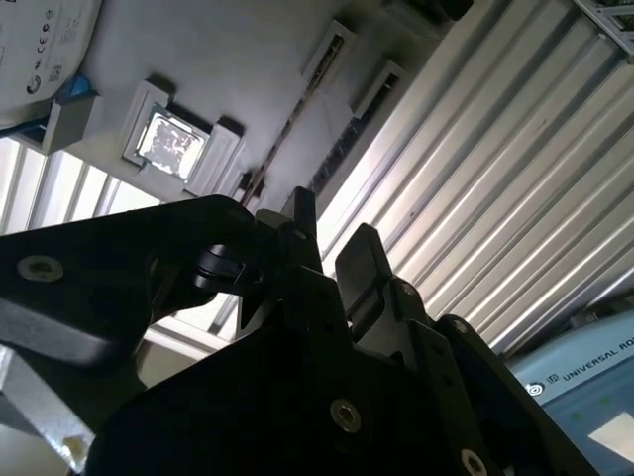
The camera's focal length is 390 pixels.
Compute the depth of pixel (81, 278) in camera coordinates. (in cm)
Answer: Somewhere near 7.0 cm.
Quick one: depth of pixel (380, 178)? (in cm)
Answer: Close to 27.2 cm.
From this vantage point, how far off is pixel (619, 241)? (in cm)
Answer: Around 29.6 cm.
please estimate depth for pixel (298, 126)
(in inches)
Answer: Estimated at 9.7 in.
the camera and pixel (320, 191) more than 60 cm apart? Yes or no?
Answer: No
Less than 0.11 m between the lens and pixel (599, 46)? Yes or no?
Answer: No
